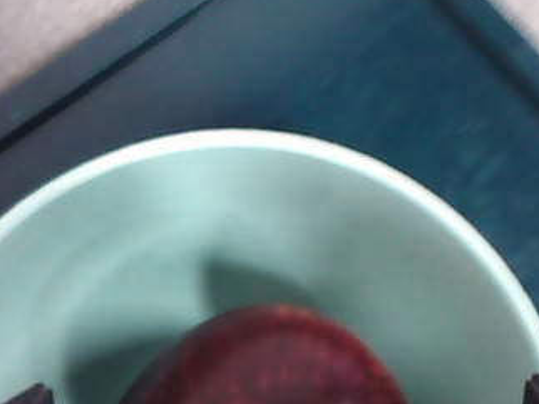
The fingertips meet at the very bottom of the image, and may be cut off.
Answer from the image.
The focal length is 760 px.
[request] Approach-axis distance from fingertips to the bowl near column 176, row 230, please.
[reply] Around 5.7 centimeters.
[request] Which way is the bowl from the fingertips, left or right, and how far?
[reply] Left by 2.8 centimeters.
